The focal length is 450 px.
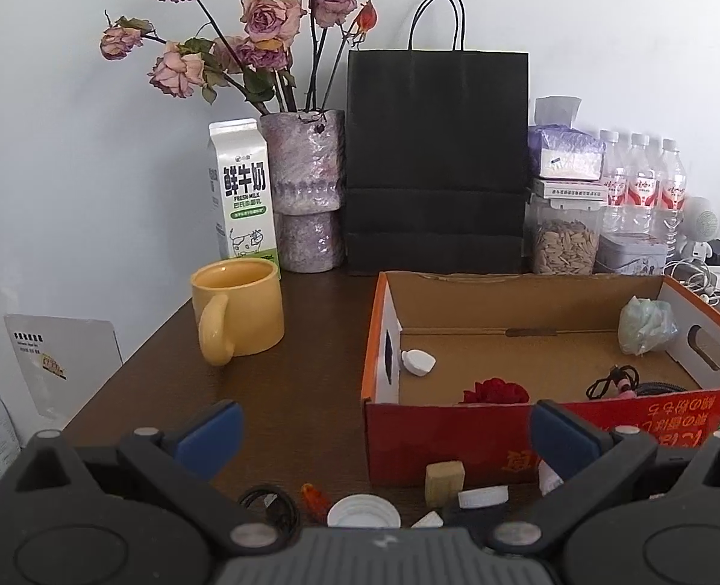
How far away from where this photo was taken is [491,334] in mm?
466

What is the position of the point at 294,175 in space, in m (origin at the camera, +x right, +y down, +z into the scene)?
(-0.091, -0.162, 0.608)

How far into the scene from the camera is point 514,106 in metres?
0.544

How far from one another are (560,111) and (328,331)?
0.441 meters

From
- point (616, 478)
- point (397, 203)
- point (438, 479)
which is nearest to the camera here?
point (616, 478)

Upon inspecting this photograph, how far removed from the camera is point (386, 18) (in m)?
0.617

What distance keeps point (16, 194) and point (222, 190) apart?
2.224 ft

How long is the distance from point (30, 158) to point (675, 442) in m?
1.164

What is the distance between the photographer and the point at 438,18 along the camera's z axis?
601mm

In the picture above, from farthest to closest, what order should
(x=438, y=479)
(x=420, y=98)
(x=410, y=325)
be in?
(x=420, y=98), (x=410, y=325), (x=438, y=479)

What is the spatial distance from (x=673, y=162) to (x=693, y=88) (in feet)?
0.521

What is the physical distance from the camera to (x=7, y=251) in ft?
2.851

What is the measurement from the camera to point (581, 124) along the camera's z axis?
25.15 inches

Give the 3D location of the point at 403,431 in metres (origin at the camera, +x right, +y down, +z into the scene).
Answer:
(0.025, 0.081, 0.253)

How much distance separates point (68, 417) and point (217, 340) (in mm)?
976

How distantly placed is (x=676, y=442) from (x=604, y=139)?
0.539m

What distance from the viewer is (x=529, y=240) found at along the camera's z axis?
2.093 feet

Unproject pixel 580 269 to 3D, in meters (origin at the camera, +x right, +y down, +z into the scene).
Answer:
(0.326, -0.035, 0.611)

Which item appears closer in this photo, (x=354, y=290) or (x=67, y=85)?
(x=354, y=290)

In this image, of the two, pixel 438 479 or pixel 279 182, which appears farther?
pixel 279 182

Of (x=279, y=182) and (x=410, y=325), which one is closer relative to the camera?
(x=410, y=325)

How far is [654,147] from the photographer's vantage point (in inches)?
24.15

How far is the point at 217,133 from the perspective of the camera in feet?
1.839
